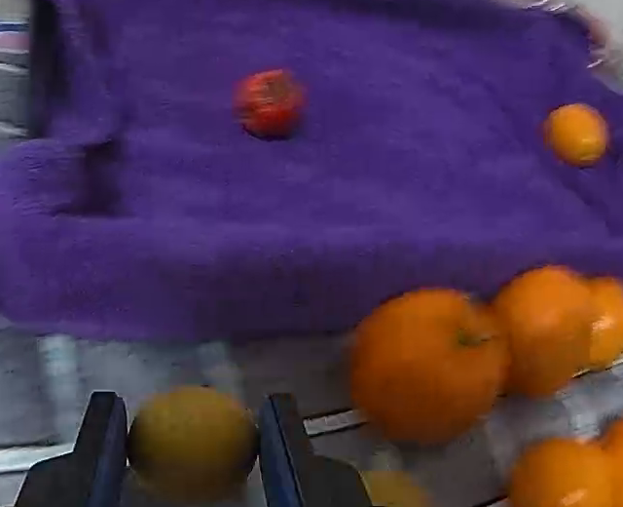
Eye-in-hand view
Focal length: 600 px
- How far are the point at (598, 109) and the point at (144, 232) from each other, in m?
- My estimate is 0.309 meters.
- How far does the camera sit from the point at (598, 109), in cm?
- Looks like 33.5 centimeters.
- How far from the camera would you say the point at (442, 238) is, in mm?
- Estimated at 169 millimeters.
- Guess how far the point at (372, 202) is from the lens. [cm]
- I'd say 22.2 centimeters.
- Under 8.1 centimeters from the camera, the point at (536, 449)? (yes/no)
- No.
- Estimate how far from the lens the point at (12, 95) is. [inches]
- Roughly 7.6 inches from the viewpoint.
